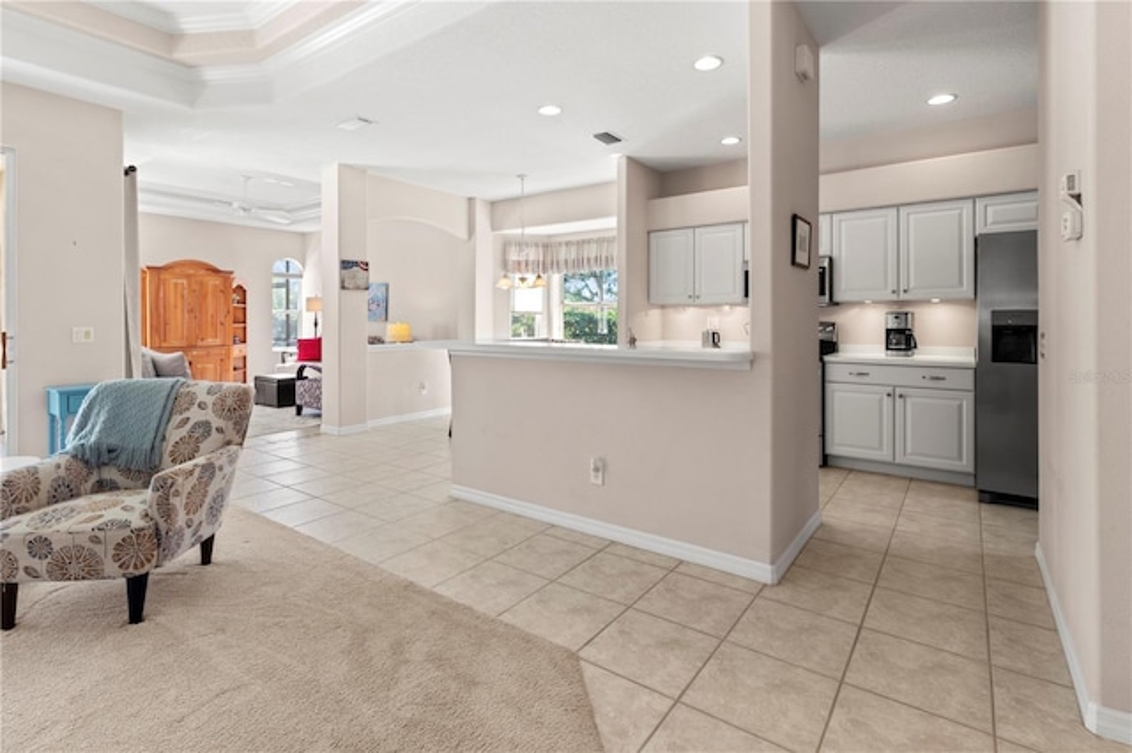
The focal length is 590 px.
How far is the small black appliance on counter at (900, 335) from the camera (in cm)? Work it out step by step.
Opposite edges: (900, 310), (900, 355)
Actual span ≈ 36.8 cm
Span in the image = 355 - 310 = 45 px
Depth = focal length × actual span / span in the image = 590 × 36.8 / 45 = 482.5 cm
